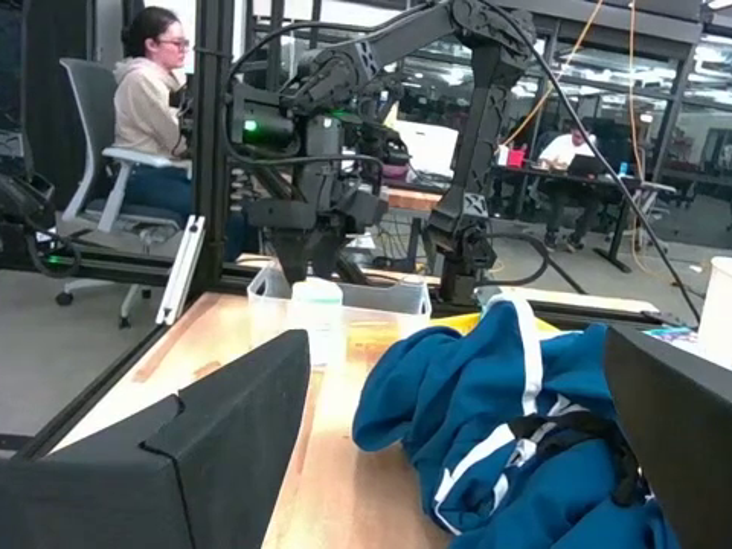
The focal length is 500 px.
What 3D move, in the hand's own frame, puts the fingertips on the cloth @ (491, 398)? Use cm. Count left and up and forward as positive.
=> -3.4, -13.5, 17.9
